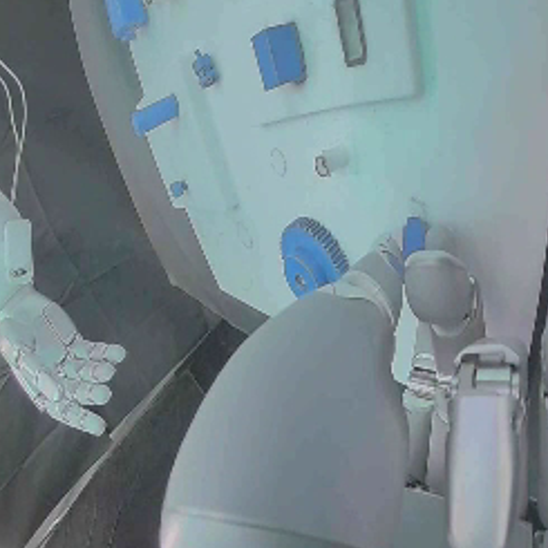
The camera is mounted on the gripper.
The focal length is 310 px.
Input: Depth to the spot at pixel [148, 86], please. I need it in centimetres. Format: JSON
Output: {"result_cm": 32}
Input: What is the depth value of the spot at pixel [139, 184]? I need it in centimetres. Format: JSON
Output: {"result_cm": 57}
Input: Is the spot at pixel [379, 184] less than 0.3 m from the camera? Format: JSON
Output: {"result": true}
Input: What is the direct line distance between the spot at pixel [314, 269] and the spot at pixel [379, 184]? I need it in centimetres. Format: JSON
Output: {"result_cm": 7}
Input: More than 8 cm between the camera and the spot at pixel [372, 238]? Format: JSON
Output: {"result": true}
